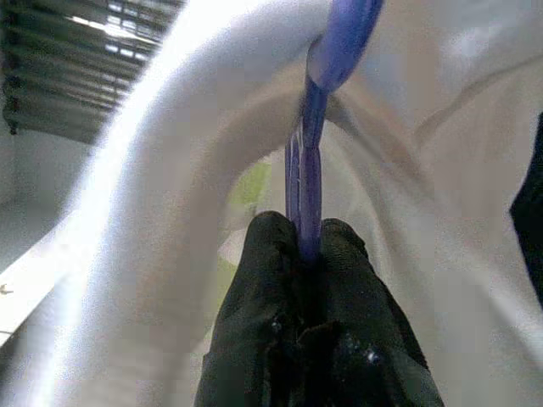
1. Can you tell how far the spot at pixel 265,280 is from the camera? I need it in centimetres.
It's roughly 6.6 cm from the lens.
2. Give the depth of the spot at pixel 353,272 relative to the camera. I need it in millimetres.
Close to 69 mm.
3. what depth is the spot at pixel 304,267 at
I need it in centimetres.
7.4 cm.
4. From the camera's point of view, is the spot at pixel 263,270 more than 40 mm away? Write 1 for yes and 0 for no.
1
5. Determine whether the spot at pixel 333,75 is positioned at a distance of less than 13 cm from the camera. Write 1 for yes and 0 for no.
1
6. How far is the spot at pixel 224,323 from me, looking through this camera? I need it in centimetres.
Maybe 6.3 cm.
